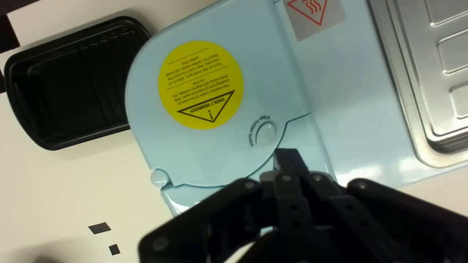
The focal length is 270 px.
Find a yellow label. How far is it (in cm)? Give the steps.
Pixel: (200, 83)
Edge pixels: (201, 41), (201, 129)
Span in the image = 129 - 41 = 88 px
Actual span ≈ 6.4 cm
Depth = focal length · actual span / span in the image = 270 · 6.4 / 88 = 19.6 cm
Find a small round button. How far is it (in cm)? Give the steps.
Pixel: (267, 130)
Edge pixels: (265, 122), (265, 145)
Span in the image = 145 - 122 = 23 px
Actual span ≈ 1.7 cm
Depth = focal length · actual span / span in the image = 270 · 1.7 / 23 = 20.0 cm
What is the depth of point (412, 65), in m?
0.185
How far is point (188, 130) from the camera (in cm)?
20.8
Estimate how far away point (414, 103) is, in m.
0.189
